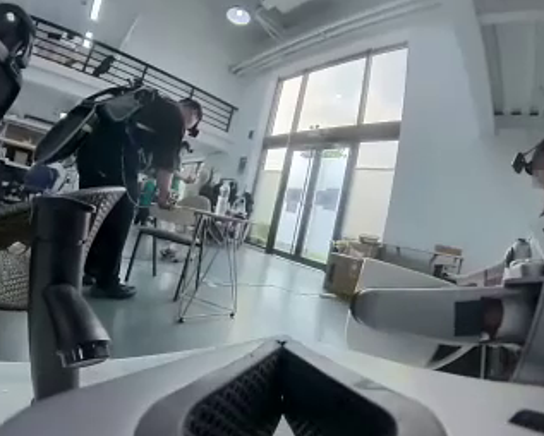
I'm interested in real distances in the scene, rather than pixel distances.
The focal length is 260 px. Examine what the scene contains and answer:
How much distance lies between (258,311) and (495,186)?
9.795ft

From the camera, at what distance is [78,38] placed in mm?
3990

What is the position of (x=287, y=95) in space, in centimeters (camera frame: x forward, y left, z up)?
(582.4, -35.9, 292.3)

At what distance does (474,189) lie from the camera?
265.2 cm

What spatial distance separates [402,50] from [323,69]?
1.809 m

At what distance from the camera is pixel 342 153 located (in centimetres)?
466.8

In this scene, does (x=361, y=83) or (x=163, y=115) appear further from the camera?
(x=361, y=83)

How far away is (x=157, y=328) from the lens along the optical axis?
1247mm

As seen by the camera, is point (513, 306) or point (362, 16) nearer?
point (513, 306)

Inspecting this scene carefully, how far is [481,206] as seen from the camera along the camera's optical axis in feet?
8.401

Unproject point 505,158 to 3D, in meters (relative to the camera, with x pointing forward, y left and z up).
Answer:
(2.419, -2.769, 0.705)

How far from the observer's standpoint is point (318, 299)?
264.5 centimetres

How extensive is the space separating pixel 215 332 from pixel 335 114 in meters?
4.646

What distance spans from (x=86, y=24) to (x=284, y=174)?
5.388 meters

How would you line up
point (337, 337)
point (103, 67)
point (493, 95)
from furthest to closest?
point (103, 67) → point (493, 95) → point (337, 337)

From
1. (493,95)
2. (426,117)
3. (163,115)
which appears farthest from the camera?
(426,117)

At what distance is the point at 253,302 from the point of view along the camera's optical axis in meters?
2.089

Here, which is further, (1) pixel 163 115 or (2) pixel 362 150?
(2) pixel 362 150

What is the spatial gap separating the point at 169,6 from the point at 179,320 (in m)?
6.525

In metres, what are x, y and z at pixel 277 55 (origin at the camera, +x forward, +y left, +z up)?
(5.408, -0.106, 3.738)

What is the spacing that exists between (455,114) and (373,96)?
1.715 meters

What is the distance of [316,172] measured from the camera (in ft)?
16.478

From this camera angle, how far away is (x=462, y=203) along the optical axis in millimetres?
2730
